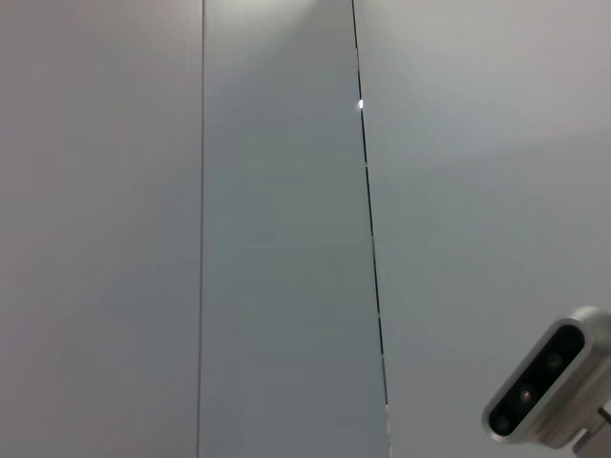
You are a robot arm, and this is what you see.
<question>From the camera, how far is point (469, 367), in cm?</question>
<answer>78.1</answer>
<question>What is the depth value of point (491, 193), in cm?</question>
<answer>78.0</answer>
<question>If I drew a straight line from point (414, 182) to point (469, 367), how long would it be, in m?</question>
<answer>0.271</answer>
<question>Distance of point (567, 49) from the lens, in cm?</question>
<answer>71.6</answer>
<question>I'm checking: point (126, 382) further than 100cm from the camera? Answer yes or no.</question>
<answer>no</answer>
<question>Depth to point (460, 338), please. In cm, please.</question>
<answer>79.2</answer>
